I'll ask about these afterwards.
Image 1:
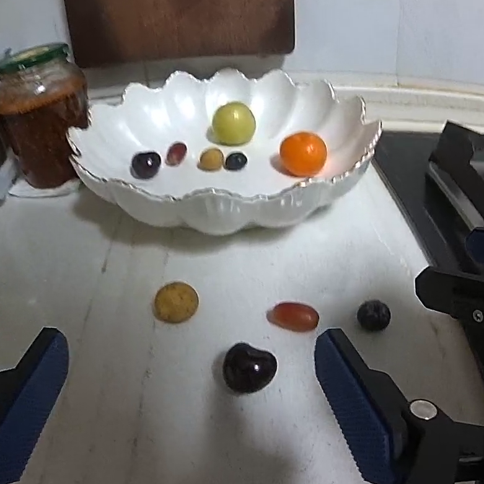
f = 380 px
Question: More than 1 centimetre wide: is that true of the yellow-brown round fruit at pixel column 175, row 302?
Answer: Yes

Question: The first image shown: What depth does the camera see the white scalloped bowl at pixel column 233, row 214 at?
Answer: Roughly 24.6 centimetres

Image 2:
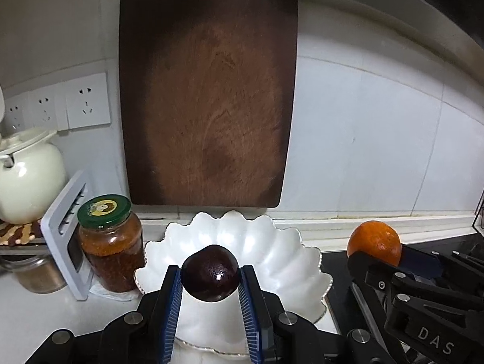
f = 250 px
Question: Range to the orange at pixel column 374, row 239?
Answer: Roughly 14.2 centimetres

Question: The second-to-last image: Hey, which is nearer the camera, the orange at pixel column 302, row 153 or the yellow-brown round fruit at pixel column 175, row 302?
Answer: The yellow-brown round fruit

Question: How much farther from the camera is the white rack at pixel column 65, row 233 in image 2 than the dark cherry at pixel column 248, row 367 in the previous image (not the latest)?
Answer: 11.7 centimetres

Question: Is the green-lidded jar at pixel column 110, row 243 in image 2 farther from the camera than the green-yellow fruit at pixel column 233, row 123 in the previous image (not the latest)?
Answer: No

